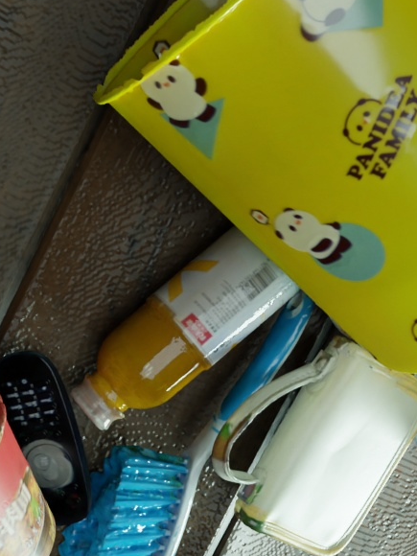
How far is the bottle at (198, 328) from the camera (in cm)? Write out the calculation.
Opposite edges: (84, 413), (267, 257)
Real size ≈ 17.4 cm
Size in pixels = √((267 − 84)² + (413 − 257)²) = 240 px
Focal length ≈ 880 px
Distance = focal length × real size / size in pixels = 880 × 17.4 / 240 = 63.8 cm
